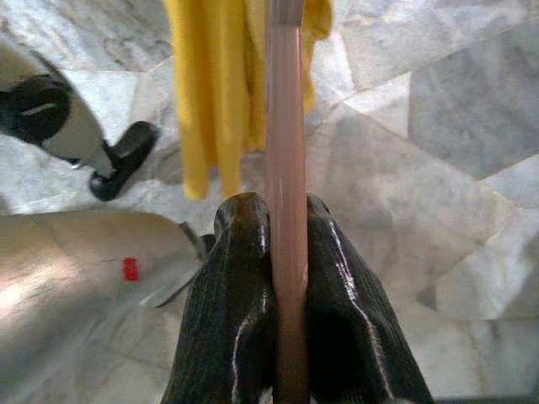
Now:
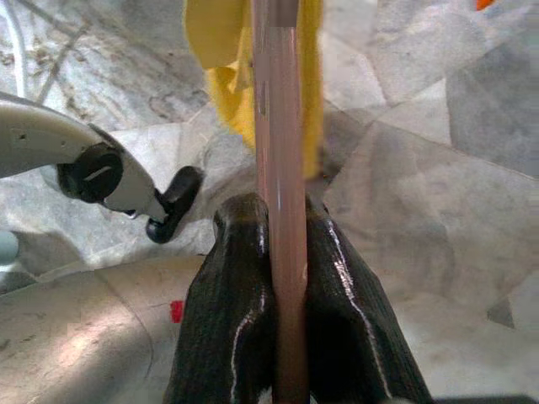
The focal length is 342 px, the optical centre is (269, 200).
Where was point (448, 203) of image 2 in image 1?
[397, 192]
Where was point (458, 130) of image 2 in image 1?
[415, 124]
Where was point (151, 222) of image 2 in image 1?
[95, 176]
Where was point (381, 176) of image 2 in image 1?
[340, 158]
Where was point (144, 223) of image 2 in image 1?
[87, 176]
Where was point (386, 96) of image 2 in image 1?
[355, 80]
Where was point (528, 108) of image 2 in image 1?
[477, 114]
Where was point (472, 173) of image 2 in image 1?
[422, 167]
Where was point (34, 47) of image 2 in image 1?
out of view
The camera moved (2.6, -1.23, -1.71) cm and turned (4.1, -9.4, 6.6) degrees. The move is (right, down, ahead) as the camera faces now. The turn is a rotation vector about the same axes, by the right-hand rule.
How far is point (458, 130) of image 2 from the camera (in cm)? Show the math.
Match in image 1: (415, 124)
Lens distortion: small
With the camera's turn undone = (415, 124) rotated by (-4.1, 9.4, -6.6) degrees = (474, 123)
Disparity in x = 474 - 458 = 16 px
Pixels from centre = 474 - 269 = 205 px
Depth = (focal length * move right - pixels from centre * move ahead) / disparity = (342 * 2.6 - 205 * (-1.71)) / 16 = (889.2 - (-350.55)) / 16 = 1239.75 / 16 = 77.5 cm
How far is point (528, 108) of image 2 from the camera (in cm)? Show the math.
Match in image 1: (477, 114)
Lens distortion: small
With the camera's turn undone = (477, 114) rotated by (-4.1, 9.4, -6.6) degrees = (546, 102)
Disparity in x = 546 - 528 = 18 px
Pixels from centre = 546 - 269 = 277 px
Depth = (focal length * move right - pixels from centre * move ahead) / disparity = (342 * 2.6 - 277 * (-1.71)) / 18 = (889.2 - (-473.67)) / 18 = 1362.87 / 18 = 75.7 cm
